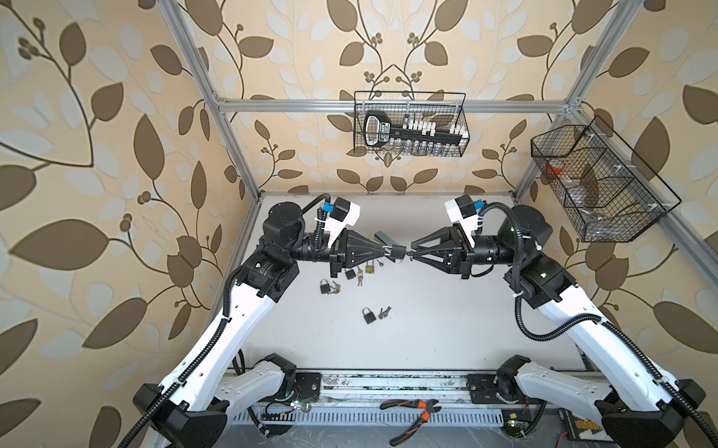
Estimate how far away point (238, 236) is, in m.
1.155
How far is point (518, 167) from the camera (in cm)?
115.4
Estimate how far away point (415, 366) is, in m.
0.784
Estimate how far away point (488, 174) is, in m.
1.184
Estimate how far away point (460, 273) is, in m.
0.509
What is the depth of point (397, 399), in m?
0.734
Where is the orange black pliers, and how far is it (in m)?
(428, 406), 0.714 m
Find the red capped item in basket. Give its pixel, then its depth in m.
(554, 167), 0.898 m
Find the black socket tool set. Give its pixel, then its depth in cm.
(378, 129), 85.8 cm
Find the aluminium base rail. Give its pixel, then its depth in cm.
(434, 390), 76.1 cm
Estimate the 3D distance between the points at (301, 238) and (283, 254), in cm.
4.2
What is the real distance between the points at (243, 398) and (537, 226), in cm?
61.0
